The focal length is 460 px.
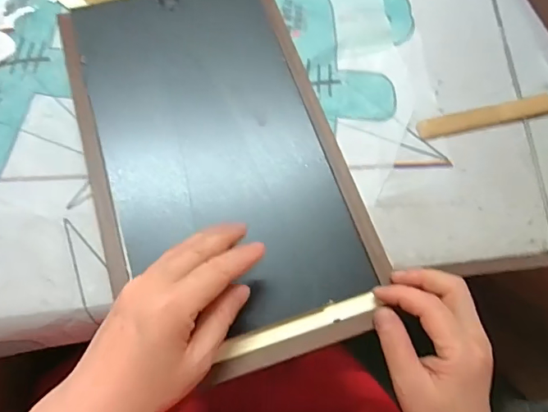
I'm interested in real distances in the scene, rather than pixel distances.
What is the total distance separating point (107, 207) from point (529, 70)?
0.440 metres

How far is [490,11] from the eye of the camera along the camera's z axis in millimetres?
515

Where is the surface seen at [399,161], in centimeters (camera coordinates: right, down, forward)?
(11.7, -4.2, 43.2)

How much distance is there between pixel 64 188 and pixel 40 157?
0.041 metres

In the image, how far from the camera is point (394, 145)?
1.436 feet

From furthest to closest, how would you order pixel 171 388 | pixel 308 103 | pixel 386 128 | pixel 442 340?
1. pixel 386 128
2. pixel 308 103
3. pixel 442 340
4. pixel 171 388

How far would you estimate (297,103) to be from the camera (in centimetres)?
39.9

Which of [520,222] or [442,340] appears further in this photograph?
[520,222]

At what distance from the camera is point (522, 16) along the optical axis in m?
0.513

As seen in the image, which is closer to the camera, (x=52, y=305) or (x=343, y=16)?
(x=52, y=305)

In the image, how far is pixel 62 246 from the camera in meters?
0.387

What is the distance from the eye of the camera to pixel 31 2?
48.8 centimetres

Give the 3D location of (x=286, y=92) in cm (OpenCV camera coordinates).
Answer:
(1.1, -10.0, 40.3)

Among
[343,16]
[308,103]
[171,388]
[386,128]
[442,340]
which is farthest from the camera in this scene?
[343,16]

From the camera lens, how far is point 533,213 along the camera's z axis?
0.420m

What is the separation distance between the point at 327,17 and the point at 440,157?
195mm

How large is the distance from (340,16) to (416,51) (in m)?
0.089

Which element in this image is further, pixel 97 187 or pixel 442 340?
pixel 97 187

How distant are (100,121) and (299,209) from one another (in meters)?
0.180

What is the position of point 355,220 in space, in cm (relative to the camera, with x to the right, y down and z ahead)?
(6.3, 1.1, 36.2)

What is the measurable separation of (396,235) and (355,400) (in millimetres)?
185

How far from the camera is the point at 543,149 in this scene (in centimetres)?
44.3

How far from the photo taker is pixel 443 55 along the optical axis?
0.487 meters
